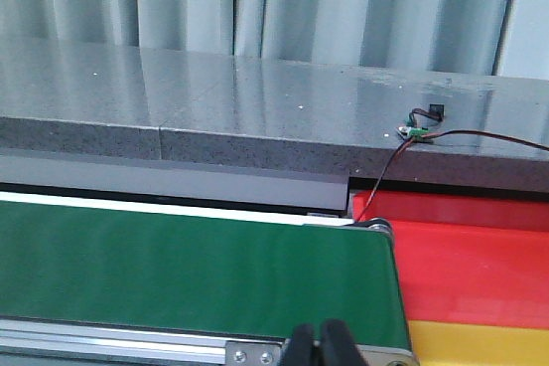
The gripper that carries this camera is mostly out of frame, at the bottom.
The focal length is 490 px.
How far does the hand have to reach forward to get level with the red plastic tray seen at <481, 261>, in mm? Approx. 384mm.
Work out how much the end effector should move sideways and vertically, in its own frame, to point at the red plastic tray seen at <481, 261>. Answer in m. Shift 0.174m right and 0.148m down.
